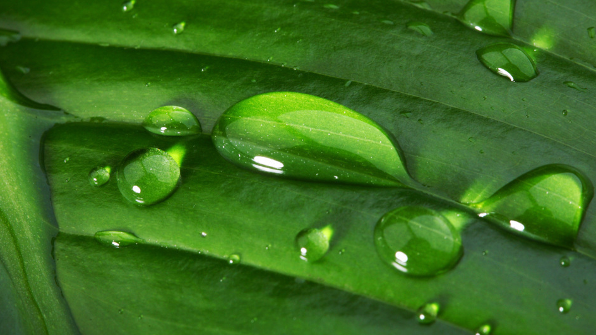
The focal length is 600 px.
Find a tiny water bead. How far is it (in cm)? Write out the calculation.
Position in the image: (308, 141)
Endpoints: (217, 122), (403, 159)
Size in the image = √((403 - 217)² + (159 - 122)²) = 190 px
True size ≈ 1.2 cm
Depth = focal length × true size / size in the image = 600 × 1.2 / 190 = 3.8 cm
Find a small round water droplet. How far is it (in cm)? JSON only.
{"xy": [417, 241], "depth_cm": 3.3}
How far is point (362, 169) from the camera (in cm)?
3.5
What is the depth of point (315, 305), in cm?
3.3
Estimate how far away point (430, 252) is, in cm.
3.3
